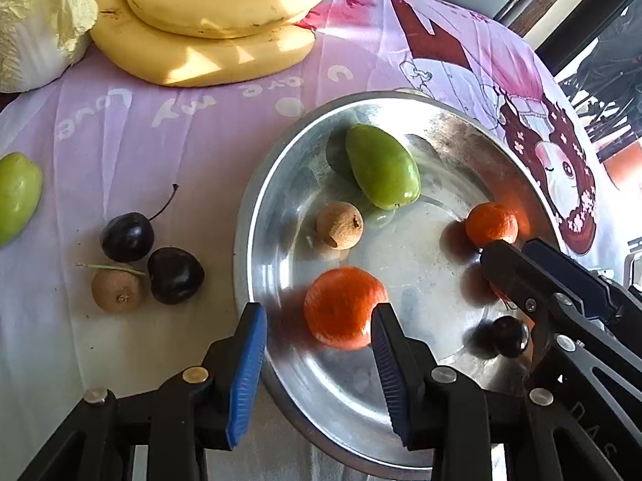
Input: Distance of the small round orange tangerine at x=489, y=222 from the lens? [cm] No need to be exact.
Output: 20 cm
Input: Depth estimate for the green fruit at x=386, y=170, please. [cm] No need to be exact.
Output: 18 cm
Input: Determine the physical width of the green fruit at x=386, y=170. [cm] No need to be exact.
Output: 4 cm
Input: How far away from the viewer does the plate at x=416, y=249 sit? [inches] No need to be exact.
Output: 8 in
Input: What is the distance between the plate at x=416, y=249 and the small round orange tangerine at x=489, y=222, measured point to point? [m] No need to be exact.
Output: 0.05 m
